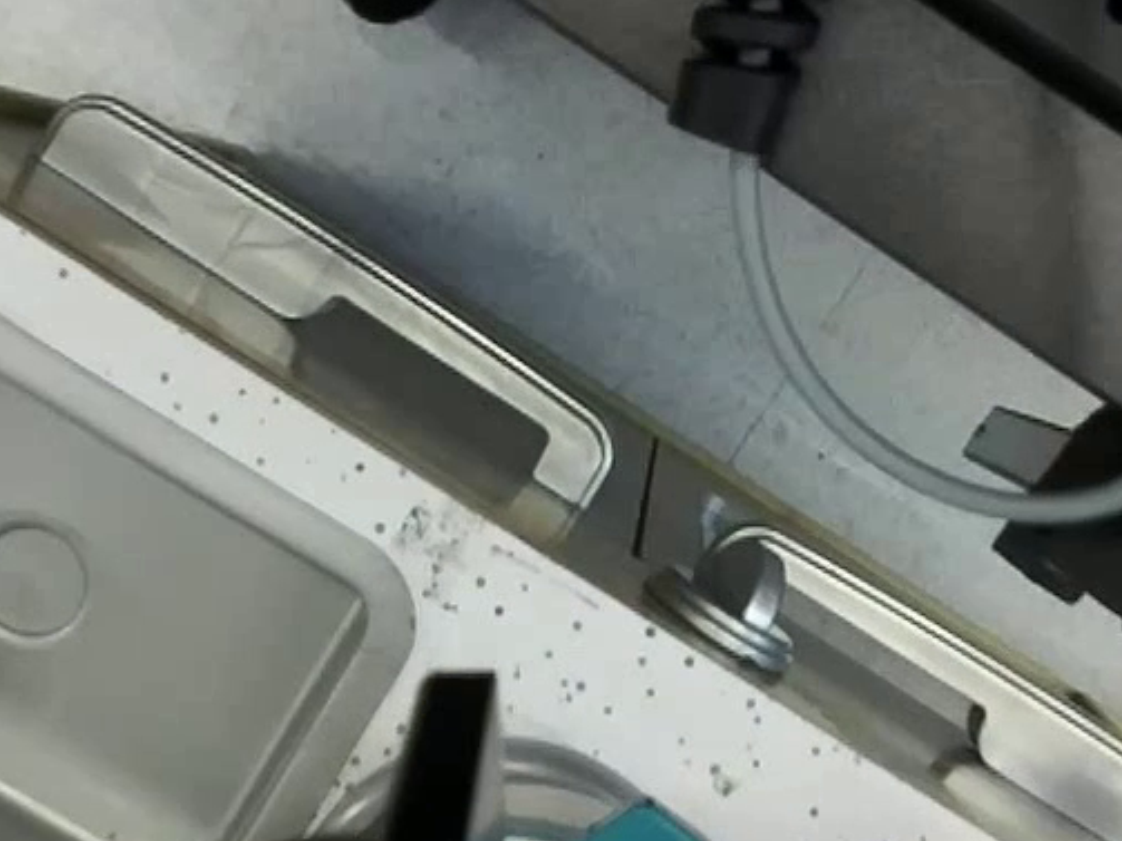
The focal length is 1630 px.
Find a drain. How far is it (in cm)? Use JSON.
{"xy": [25, 572], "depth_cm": 57.1}
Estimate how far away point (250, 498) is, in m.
0.492
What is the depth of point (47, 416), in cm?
56.1
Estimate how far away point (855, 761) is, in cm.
50.1
